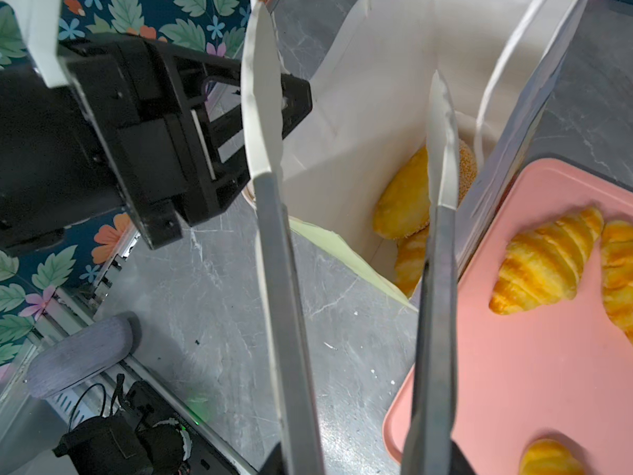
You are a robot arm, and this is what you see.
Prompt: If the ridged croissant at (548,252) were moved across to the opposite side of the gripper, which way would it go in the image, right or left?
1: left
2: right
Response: 1

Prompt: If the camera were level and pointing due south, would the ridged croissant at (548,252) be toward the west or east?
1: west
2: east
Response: 1

